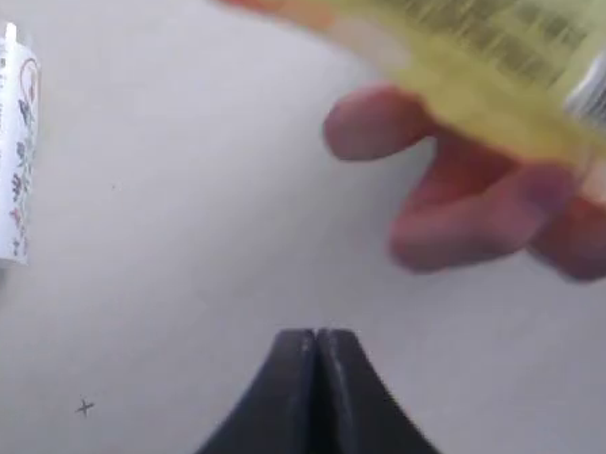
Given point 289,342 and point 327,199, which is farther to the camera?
point 327,199

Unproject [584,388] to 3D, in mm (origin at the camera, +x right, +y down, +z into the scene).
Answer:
(192, 109, 458)

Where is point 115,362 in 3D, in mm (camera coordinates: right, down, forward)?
(-108, 78, 392)

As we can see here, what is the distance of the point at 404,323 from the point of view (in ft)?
1.432

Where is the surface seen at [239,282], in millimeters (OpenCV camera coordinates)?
(-39, 34, 416)

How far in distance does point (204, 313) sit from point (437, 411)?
16.2cm

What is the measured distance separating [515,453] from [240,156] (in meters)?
0.262

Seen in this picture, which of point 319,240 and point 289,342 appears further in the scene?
point 319,240

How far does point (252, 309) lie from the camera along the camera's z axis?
0.415 m

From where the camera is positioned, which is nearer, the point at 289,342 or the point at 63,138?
the point at 289,342

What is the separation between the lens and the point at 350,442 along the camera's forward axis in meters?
0.082

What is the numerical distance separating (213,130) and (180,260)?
0.086 metres

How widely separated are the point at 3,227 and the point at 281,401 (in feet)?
0.946

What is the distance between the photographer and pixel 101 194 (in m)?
0.405

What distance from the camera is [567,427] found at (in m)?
0.450

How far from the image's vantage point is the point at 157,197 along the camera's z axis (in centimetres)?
41.2

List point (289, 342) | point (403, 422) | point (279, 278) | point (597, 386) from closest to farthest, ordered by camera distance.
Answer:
point (403, 422), point (289, 342), point (279, 278), point (597, 386)

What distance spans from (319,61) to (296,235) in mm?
121

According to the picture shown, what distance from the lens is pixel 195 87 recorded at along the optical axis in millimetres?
428

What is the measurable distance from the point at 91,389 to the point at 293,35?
0.257 m

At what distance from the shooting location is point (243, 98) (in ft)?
1.427

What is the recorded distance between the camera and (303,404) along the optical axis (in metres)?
0.091

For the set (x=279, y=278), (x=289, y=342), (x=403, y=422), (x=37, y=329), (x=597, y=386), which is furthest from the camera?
(x=597, y=386)
